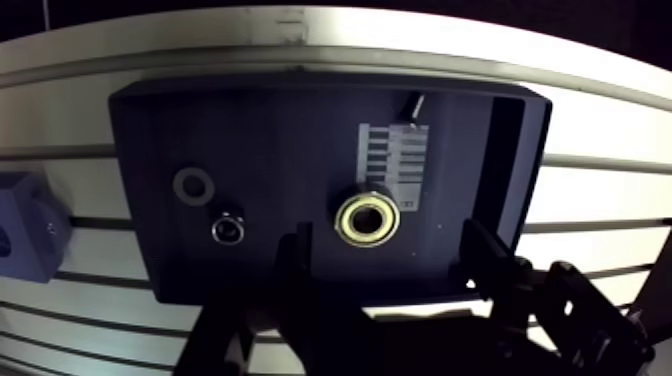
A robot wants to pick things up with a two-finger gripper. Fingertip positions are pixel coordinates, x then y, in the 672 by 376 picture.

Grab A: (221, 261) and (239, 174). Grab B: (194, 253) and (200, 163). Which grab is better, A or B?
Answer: A

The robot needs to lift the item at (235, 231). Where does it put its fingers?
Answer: [[195, 208], [264, 232]]

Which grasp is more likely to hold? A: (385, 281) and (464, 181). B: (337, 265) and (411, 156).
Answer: B

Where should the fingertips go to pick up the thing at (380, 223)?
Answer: [[315, 224], [414, 200]]

